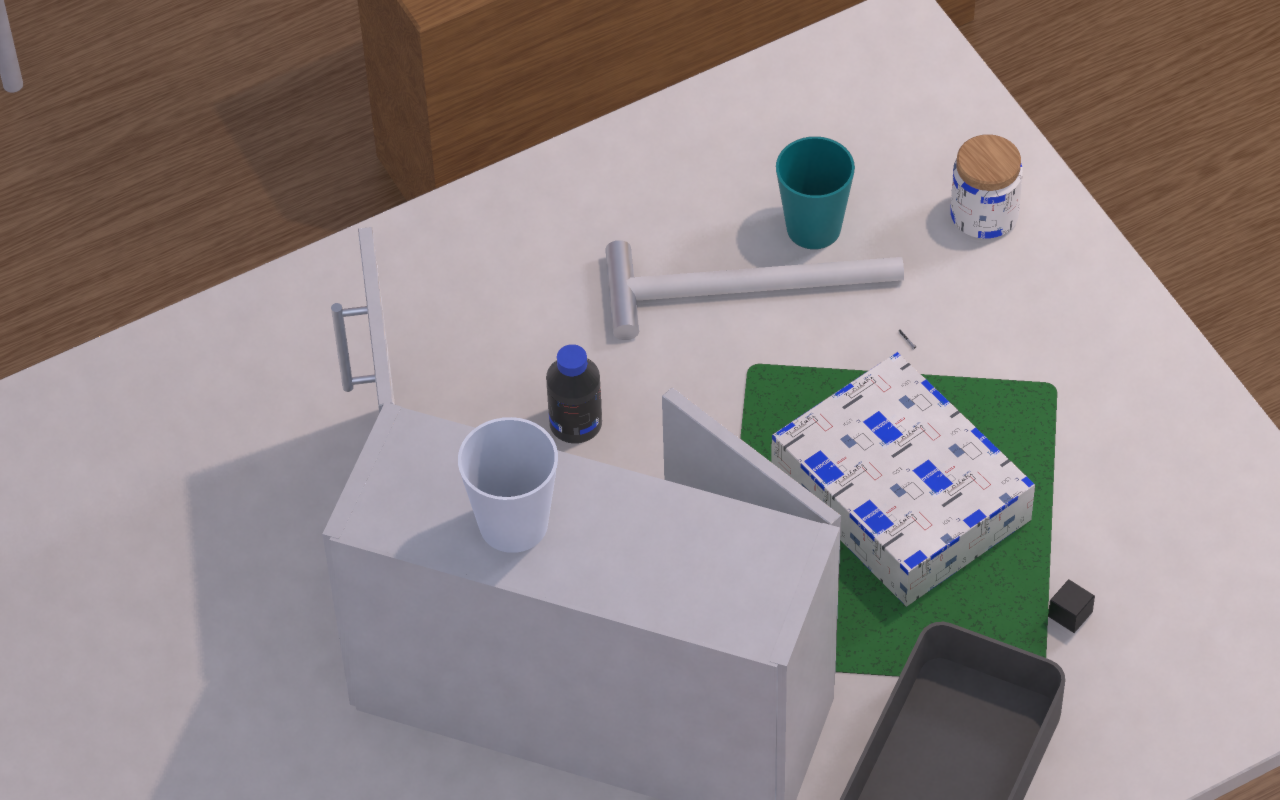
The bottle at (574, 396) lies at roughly 3.84 metres from the camera.
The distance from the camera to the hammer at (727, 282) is 3.99 metres.
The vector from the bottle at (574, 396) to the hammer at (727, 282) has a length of 0.25 metres.
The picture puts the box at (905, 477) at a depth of 3.80 metres.
